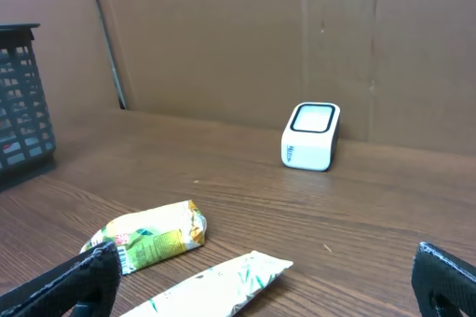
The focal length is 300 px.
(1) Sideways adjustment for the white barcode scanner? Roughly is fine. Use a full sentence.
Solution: The left-right offset of the white barcode scanner with respect to the end effector is 7 cm right.
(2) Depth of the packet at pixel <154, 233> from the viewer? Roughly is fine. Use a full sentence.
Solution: The distance between the lens and the packet at pixel <154, 233> is 35 cm.
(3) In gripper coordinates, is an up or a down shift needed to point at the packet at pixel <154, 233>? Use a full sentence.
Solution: In gripper coordinates, pointing straight at the packet at pixel <154, 233> requires the gripper to move down.
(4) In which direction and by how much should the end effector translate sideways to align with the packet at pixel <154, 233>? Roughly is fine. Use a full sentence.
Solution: The sideways correction needed to align the end effector with the packet at pixel <154, 233> is 13 cm left.
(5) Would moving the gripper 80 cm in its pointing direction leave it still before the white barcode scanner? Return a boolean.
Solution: false
